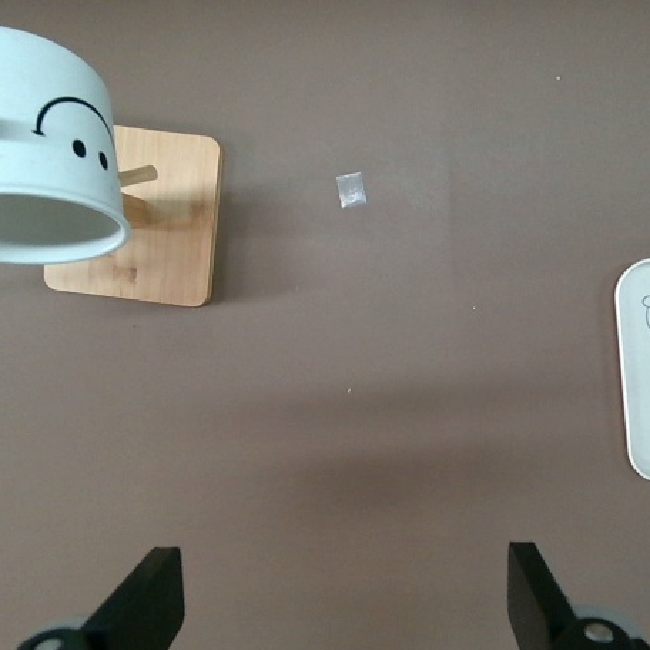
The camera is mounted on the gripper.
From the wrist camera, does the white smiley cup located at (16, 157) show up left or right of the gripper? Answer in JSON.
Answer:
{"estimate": "left"}
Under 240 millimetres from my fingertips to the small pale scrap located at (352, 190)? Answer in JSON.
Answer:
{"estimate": false}
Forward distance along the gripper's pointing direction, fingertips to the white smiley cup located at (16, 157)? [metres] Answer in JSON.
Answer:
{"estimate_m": 0.090}
